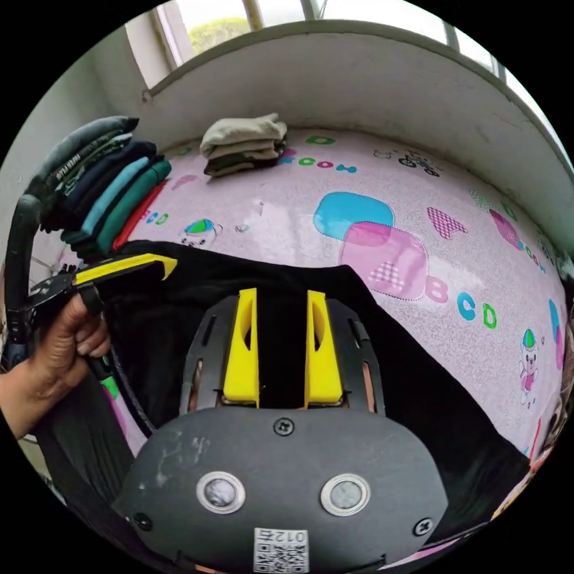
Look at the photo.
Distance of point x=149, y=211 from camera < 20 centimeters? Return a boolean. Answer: false
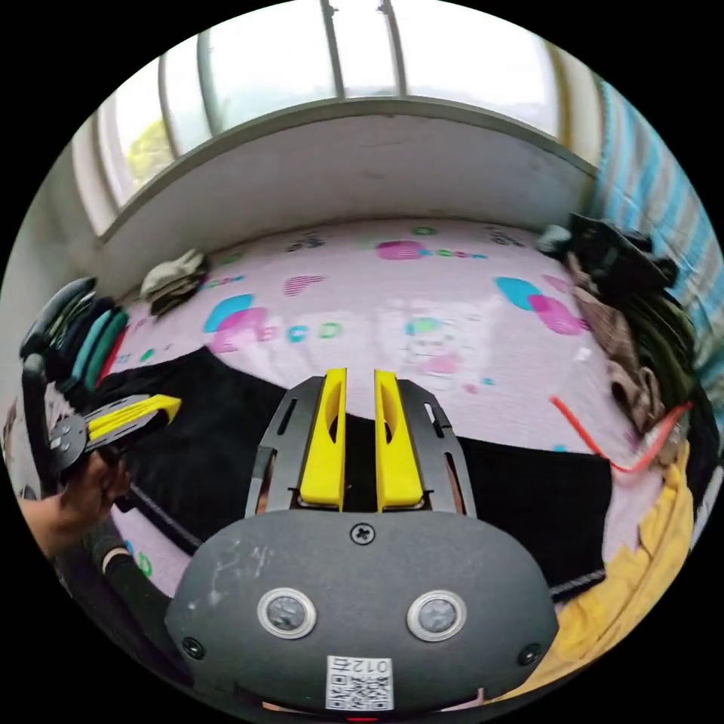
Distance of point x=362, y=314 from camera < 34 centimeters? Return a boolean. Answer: false
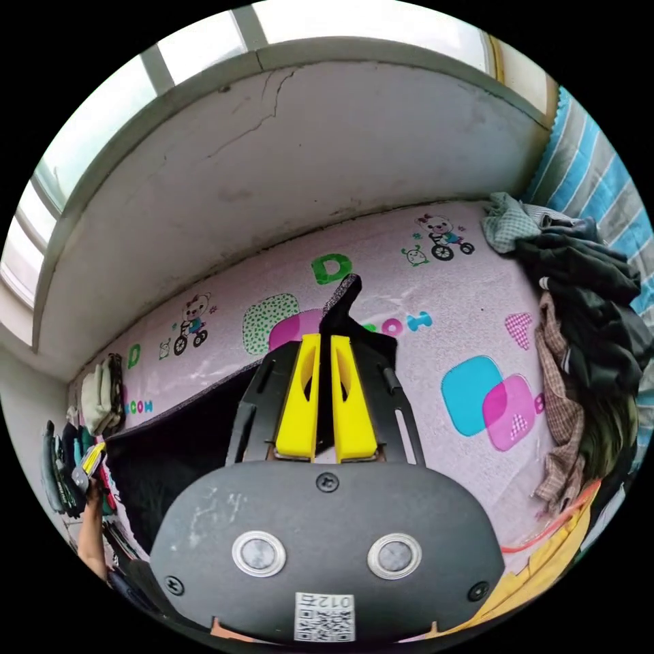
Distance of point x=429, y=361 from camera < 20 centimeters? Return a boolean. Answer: false
